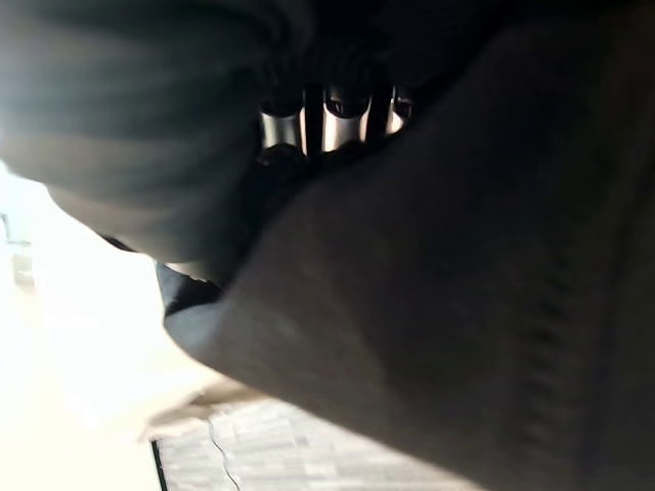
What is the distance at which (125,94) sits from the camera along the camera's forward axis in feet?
0.139

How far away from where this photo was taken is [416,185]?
0.202 feet

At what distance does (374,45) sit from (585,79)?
0.039 meters

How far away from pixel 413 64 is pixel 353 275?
0.048 m

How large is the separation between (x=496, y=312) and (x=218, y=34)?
64mm

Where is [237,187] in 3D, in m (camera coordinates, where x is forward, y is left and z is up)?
(0.064, 0.017, 0.014)

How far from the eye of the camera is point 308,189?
0.220 feet

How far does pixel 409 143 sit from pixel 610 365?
0.052 meters

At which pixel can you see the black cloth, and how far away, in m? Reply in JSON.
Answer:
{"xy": [461, 308], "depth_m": 0.058}

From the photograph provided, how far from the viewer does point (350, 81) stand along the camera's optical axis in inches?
2.77

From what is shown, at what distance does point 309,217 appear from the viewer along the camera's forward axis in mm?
66

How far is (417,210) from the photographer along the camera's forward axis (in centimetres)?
6.1

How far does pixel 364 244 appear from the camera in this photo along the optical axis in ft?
0.207

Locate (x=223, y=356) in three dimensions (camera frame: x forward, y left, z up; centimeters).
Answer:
(7.7, 2.4, -2.5)

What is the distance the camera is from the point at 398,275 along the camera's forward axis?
61 mm
